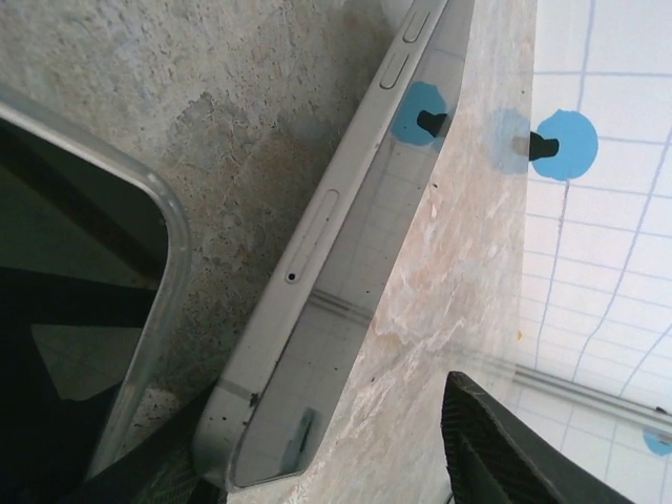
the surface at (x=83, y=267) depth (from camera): 0.062 meters
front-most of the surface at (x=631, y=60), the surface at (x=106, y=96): the surface at (x=106, y=96)
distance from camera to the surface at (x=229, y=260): 0.091 meters
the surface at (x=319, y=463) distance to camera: 0.152 meters
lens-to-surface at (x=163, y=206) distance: 0.070 meters
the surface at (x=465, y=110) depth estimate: 0.206 meters
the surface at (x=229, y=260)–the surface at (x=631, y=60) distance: 0.366 meters
